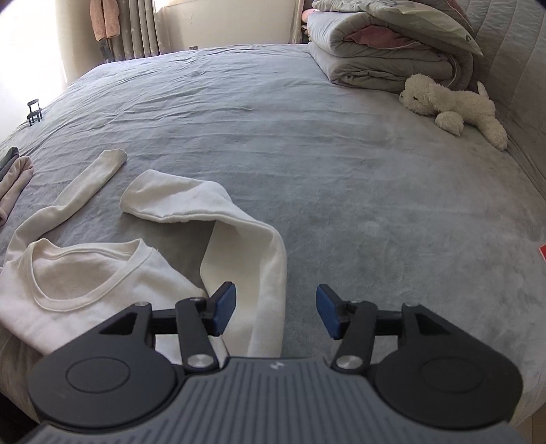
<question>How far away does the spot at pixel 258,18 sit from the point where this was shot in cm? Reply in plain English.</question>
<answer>Around 180.5 centimeters.</answer>
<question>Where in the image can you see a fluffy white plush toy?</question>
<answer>450,106</answer>
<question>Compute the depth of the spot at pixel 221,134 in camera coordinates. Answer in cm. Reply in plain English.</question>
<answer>It's 43.9 centimeters away.</answer>
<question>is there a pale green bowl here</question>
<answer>No.</answer>
